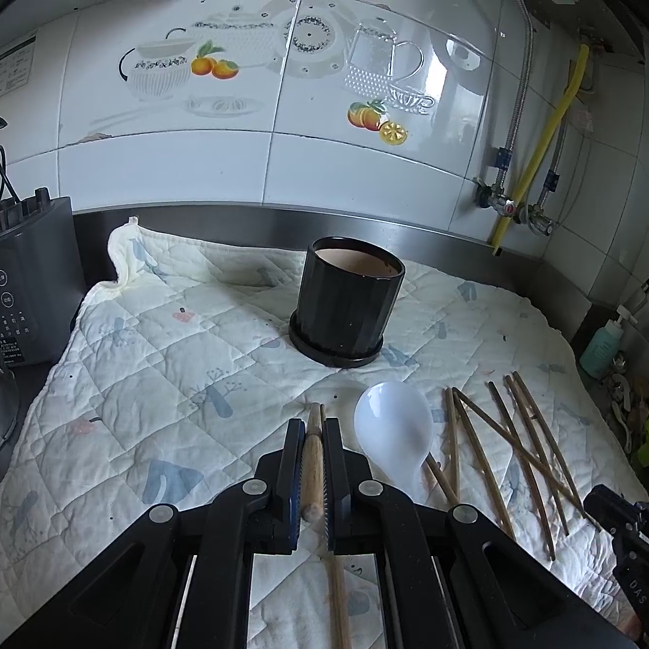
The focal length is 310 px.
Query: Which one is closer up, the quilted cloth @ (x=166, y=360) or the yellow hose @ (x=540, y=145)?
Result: The quilted cloth is the nearer one.
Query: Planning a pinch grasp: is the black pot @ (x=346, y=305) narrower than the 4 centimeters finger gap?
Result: no
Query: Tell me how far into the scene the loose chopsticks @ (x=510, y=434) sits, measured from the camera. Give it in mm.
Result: The depth is 289 millimeters.
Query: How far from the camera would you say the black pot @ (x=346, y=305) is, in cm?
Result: 29.5 centimeters.
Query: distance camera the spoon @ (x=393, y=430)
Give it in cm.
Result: It's about 26.9 centimeters away.
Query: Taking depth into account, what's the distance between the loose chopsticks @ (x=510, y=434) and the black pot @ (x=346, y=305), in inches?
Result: Around 9.3 inches.
